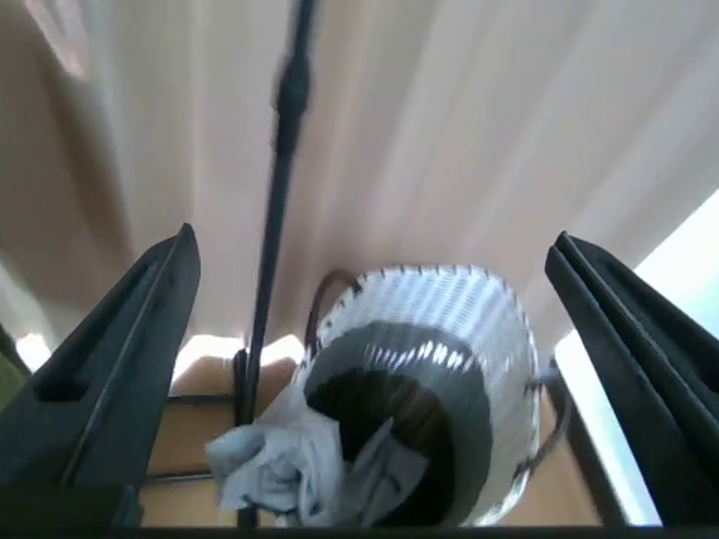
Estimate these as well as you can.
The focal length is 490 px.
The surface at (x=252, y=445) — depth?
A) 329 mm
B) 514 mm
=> B
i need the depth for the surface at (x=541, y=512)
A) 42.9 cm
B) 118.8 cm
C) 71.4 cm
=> B
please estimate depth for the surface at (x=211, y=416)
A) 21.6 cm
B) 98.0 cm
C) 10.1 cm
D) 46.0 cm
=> B
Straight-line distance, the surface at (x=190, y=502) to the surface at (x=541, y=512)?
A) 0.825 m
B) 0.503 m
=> A
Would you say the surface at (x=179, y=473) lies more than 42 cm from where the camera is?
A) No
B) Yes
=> B
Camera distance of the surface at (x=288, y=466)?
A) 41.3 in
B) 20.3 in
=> B
